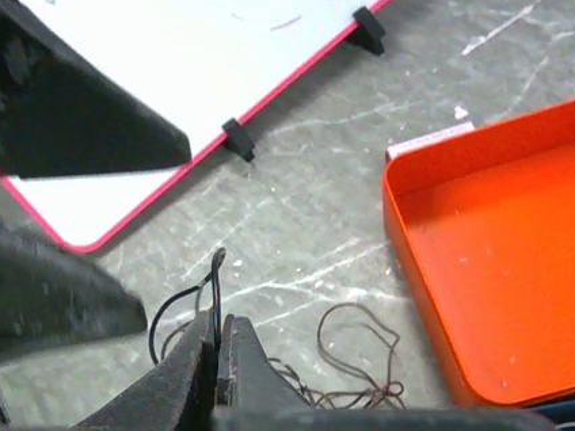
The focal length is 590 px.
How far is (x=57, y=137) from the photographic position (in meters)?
0.212

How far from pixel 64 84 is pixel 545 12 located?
1.558 ft

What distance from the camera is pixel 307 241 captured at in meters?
0.464

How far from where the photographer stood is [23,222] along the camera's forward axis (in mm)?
524

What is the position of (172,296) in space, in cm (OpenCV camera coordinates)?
(-9.1, 6.4, 45.9)

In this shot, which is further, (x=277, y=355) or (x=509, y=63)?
(x=509, y=63)

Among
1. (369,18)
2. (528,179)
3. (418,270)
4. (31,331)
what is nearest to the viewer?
(31,331)

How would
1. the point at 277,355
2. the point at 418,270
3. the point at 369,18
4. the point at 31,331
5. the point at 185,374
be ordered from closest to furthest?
the point at 185,374
the point at 31,331
the point at 418,270
the point at 277,355
the point at 369,18

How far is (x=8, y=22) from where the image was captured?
7.49 inches

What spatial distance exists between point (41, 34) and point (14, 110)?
0.096 ft

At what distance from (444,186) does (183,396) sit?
1.332 feet

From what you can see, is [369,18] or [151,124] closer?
[151,124]

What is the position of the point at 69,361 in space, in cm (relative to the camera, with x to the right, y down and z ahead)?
(-17.1, 11.4, 44.5)

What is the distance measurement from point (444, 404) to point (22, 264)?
1.063ft

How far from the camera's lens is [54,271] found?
0.424 feet

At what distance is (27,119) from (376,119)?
35.2cm

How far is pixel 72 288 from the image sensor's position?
13.2 centimetres

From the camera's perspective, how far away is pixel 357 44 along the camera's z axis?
544 millimetres

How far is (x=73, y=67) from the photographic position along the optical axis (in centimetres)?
19.8

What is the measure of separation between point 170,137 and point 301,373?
0.810 ft

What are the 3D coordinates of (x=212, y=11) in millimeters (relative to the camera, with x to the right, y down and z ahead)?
(-63, -168, 496)

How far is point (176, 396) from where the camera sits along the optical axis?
0.086 m

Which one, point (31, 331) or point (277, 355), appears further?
point (277, 355)
